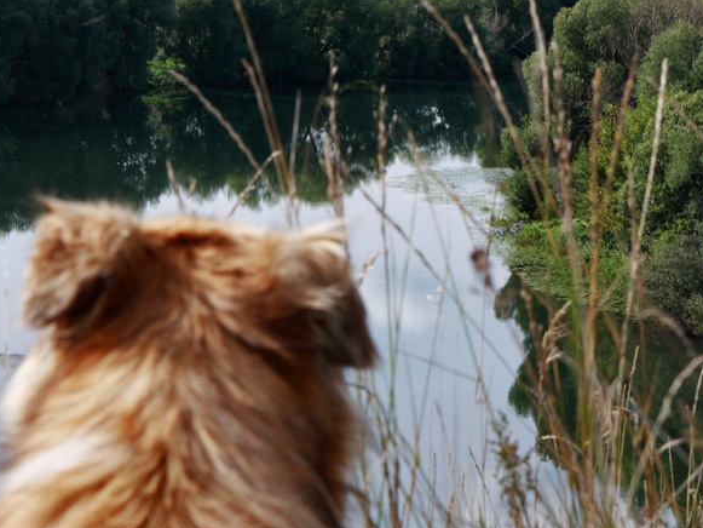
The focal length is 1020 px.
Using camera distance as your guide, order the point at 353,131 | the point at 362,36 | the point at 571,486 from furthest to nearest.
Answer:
the point at 362,36, the point at 353,131, the point at 571,486

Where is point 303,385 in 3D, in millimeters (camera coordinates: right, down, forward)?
(-46, 115, 974)

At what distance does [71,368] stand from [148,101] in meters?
43.6

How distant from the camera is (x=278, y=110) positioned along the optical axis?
43.2 m

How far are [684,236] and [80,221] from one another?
20.1 m

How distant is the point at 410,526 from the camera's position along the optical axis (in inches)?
92.2

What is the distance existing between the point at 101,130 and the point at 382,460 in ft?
121

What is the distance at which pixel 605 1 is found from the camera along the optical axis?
1158 inches

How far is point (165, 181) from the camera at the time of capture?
3027 centimetres

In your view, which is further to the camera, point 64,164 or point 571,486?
point 64,164

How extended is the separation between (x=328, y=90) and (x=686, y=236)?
18.8 meters

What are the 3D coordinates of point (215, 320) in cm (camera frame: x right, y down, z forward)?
(-12, 5, 94)

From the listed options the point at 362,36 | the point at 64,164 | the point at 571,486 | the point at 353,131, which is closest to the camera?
the point at 571,486

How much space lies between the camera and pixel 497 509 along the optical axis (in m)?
2.28

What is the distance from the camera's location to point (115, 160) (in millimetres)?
32052

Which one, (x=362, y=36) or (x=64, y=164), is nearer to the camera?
(x=64, y=164)

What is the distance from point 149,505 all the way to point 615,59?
95.5 ft

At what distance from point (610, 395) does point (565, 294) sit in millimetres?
15778

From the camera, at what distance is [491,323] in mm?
16855

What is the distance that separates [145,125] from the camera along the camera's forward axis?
38.9 metres

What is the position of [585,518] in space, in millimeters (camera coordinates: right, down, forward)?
(387, 422, 1714)

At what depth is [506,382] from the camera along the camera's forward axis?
51.5 ft
